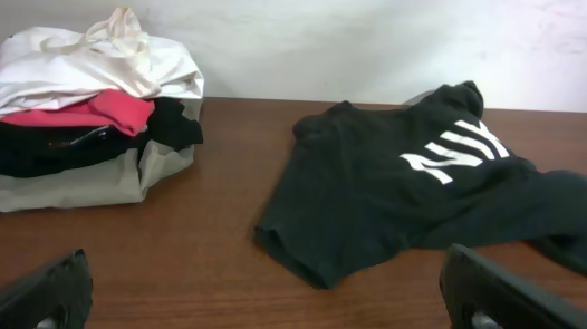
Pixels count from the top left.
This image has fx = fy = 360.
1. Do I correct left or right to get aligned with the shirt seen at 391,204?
Right
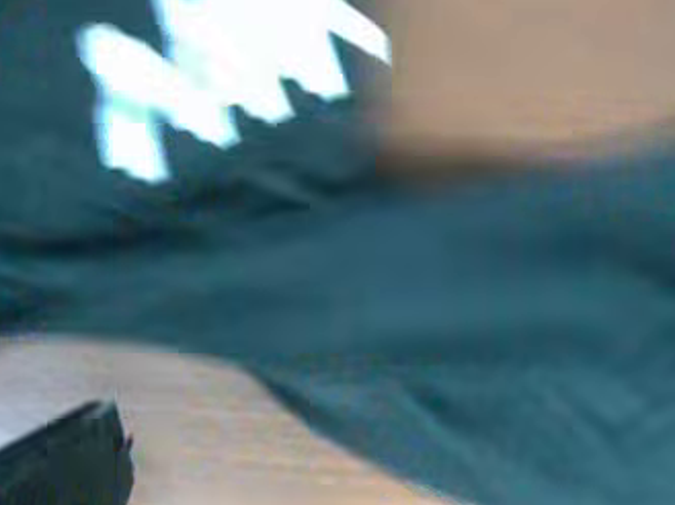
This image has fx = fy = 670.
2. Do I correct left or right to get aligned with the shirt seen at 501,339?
Right
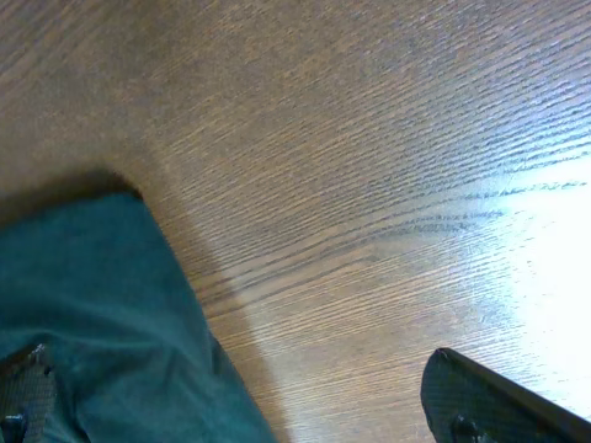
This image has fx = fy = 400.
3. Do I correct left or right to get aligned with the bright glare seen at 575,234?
Right
